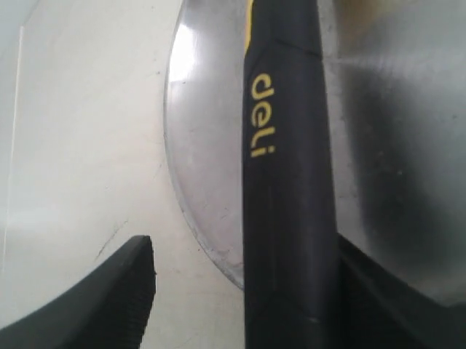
fingertip offset to the black handle (centimeters) = right 1.3; up 3.6; back 1.5
